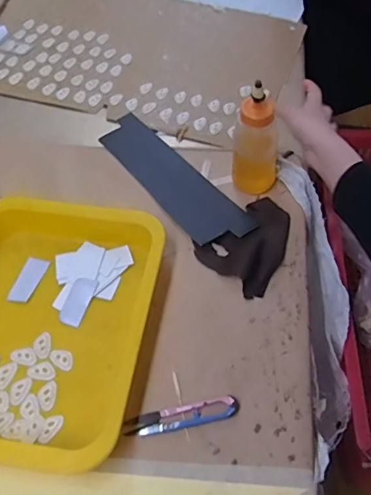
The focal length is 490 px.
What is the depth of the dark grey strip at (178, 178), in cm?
60.3
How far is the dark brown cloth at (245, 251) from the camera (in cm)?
54.5
